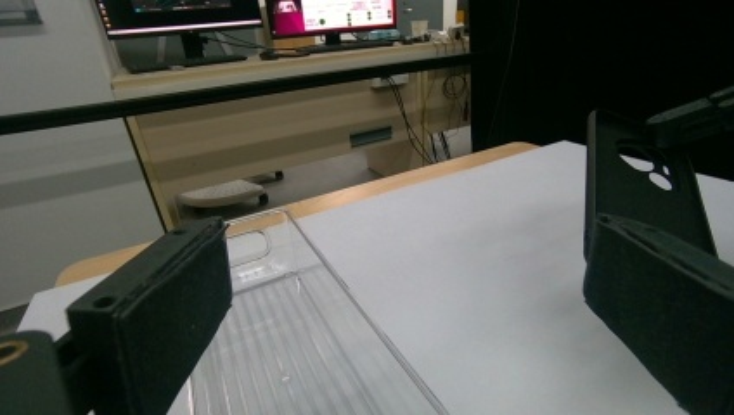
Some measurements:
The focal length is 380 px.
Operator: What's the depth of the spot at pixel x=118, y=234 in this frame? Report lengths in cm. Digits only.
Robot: 133.8
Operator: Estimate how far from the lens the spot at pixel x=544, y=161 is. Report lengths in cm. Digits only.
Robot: 60.5
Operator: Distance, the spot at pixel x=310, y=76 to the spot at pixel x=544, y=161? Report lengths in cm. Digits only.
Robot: 79.2
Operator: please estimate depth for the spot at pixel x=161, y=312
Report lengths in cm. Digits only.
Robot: 6.5
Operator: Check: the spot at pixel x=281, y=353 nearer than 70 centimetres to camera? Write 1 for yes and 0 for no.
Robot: 1
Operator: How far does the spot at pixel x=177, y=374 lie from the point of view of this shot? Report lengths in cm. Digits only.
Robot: 7.0
